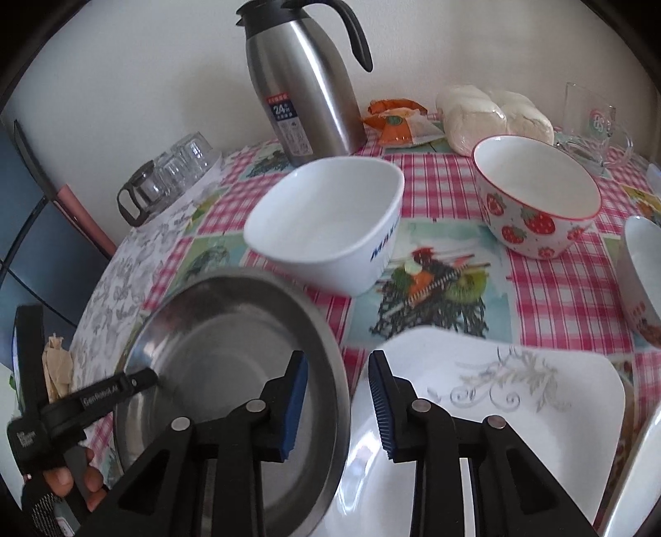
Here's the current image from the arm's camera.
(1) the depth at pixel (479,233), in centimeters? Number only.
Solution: 18.4
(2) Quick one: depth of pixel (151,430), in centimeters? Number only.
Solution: 15.4
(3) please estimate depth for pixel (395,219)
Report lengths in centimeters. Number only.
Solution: 15.0
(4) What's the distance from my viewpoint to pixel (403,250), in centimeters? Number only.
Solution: 19.8
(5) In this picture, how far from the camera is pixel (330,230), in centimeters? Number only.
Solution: 23.1
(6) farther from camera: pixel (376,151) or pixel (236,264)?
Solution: pixel (376,151)
